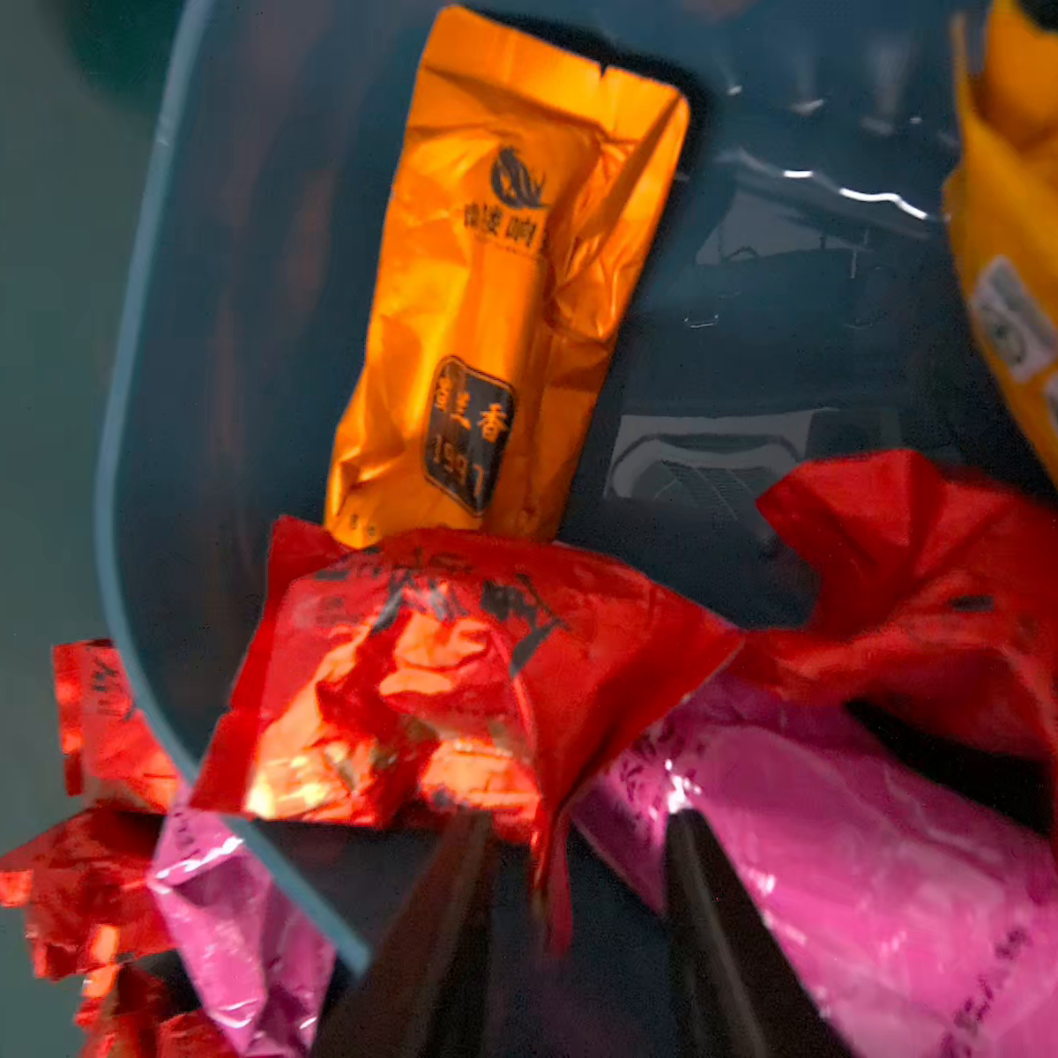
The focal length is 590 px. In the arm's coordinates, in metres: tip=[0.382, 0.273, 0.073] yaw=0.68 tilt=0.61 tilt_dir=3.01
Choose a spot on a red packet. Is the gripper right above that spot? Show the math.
Red packet: pixel (455, 676)
Spot straight below the gripper: (549, 861)
Error right in the image ≈ -0.012 m
Error up in the image ≈ 0.028 m
Image right, in the arm's axes = (cos(yaw), sin(yaw)) = (cos(0.68), sin(0.68)) = (0.778, 0.629)
Image up, in the arm's axes = (-sin(yaw), cos(yaw)) = (-0.629, 0.778)
Move = error right * image right + error up * image up = -0.012 * (0.778, 0.629) + 0.028 * (-0.629, 0.778) = (-0.027, 0.014) m
Target = tip + move = (0.382, 0.273) + (-0.027, 0.014) = (0.355, 0.287) m
Length of the move = sqrt((-0.027)^2 + 0.014^2) = 0.030 m
Lined up (within 0.02 m)? 0.030 >= 0.02, so no
